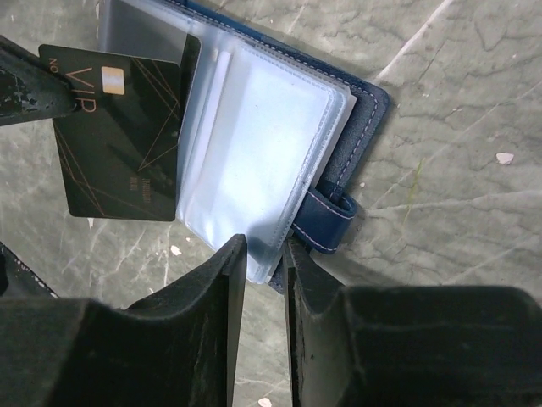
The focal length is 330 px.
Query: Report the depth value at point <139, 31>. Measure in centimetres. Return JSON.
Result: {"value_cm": 15.5}
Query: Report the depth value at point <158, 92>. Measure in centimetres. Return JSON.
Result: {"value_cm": 14.7}
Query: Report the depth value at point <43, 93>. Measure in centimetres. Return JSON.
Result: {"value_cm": 13.4}
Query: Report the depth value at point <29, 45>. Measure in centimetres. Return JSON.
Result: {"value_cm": 22.5}
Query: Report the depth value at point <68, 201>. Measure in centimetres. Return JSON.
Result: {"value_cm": 16.8}
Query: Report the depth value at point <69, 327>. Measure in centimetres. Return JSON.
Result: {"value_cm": 3.3}
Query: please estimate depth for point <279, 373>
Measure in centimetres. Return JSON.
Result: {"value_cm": 18.5}
